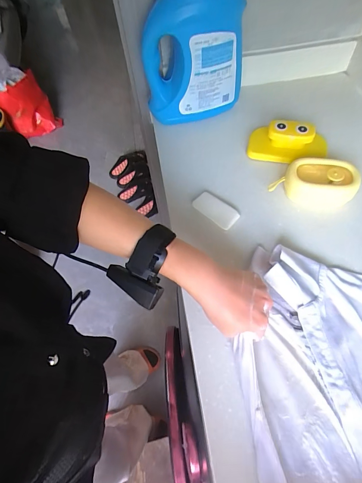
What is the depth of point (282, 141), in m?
0.494
